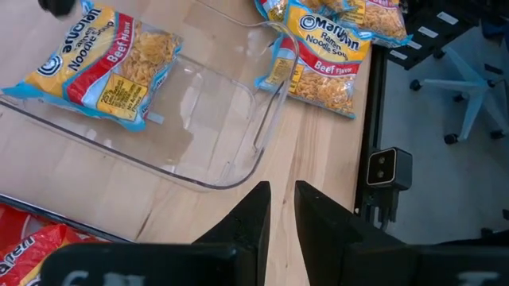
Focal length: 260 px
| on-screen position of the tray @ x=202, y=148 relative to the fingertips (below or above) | above |
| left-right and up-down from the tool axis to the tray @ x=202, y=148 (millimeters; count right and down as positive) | (-74, 49) |
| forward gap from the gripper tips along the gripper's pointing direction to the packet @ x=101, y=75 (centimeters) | 15 |
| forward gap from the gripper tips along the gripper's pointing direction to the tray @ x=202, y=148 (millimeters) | 182 |
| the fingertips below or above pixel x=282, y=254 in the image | above |
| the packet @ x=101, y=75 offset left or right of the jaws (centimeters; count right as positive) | -16 |
